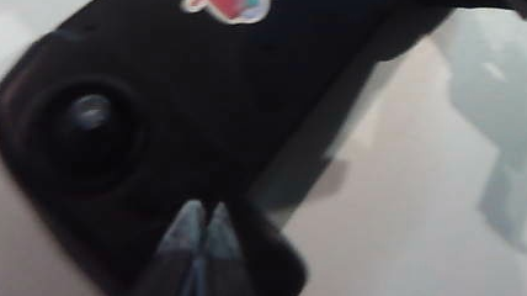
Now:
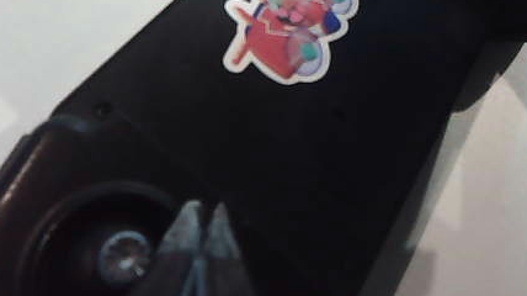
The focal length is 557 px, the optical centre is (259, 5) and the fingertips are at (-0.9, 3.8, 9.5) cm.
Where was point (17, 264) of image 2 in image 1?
[27, 115]
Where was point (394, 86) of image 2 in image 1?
[317, 31]
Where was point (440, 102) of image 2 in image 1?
[351, 47]
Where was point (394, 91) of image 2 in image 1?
[316, 35]
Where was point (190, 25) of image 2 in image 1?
out of view
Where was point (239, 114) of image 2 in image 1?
[191, 41]
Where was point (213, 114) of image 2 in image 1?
[171, 39]
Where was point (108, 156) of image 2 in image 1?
[91, 58]
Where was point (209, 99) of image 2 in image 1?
[170, 29]
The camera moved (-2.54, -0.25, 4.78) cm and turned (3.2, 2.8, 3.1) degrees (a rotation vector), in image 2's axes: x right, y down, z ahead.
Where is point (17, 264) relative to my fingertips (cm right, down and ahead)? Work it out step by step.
Same point in image 1: (27, 115)
Lens distortion: small
Corrected for the turn = (27, 115) rotated by (-3.2, -2.8, -3.1) degrees = (-2, 164)
Shift in y = 164 - 264 = -100 px
Pixels from centre = 164 - 5 = 159 px
Depth = (focal length × move down - pixels from centre × move ahead) / shift = (557 × (-0.25) - 159 × 4.78) / (-100) = (-139.25 - 760.02) / (-100) = -899.27 / (-100) = 9.0 cm
Right of the camera = (x - centre x) × depth / focal length = (17 - 259) × 9.0 / 557 = -3.9 cm
Down from the camera = (y - centre y) × depth / focal length = (264 - 5) × 9.0 / 557 = 4.2 cm
From the fingertips = (right, down, depth) - fingertips = (-3.9, 4.2, 9.0) - (-0.9, 3.8, 9.5) = (-3.0, 0.4, -0.5) cm
Is that point where the fingertips would close? maybe
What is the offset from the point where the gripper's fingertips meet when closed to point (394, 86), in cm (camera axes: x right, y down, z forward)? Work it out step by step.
Same point in image 1: (317, 31)
Lens distortion: small
Corrected for the turn = (317, 31) rotated by (-3.2, -2.8, -3.1) degrees = (292, 60)
Shift in x = 292 - 394 = -102 px
Pixels from centre = 292 - 259 = 33 px
Depth = (focal length × move right - pixels from centre × move ahead) / shift = (557 × (-2.54) - 33 × 4.78) / (-102) = (-1414.78 - 157.74) / (-102) = -1572.52 / (-102) = 15.4 cm
Right of the camera = (x - centre x) × depth / focal length = (394 - 259) × 15.4 / 557 = 3.7 cm
Down from the camera = (y - centre y) × depth / focal length = (86 - 5) × 15.4 / 557 = 2.2 cm
From the fingertips = (right, down, depth) - fingertips = (3.7, 2.2, 15.4) - (-0.9, 3.8, 9.5) = (4.6, -1.6, 5.9) cm
Is that point where the fingertips would close? no
